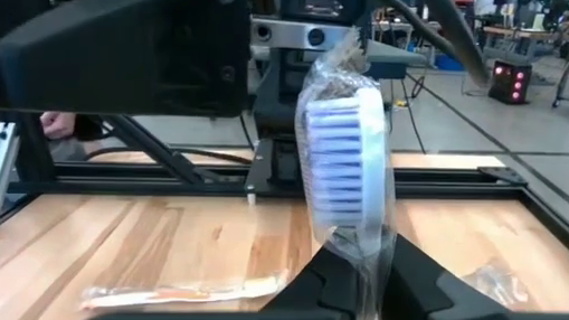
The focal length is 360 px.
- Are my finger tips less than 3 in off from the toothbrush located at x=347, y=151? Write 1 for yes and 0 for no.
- 1
